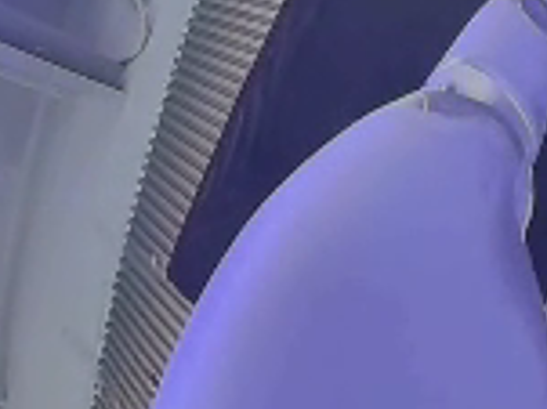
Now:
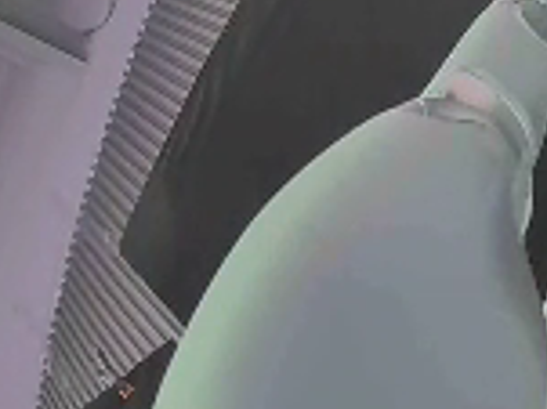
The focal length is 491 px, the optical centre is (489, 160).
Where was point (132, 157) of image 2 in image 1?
[175, 182]
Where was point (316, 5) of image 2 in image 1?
[351, 20]
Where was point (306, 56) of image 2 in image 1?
[343, 72]
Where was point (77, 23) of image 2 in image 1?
[113, 54]
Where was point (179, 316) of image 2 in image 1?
hidden
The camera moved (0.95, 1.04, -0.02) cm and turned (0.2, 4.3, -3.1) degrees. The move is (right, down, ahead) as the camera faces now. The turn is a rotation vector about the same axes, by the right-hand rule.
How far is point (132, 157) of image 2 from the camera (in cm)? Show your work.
Same point in image 1: (175, 182)
Lens distortion: too large to triangulate
Depth ≈ 114.7 cm
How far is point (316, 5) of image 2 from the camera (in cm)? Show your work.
Same point in image 1: (351, 20)
Lens distortion: too large to triangulate
Depth ≈ 95.1 cm
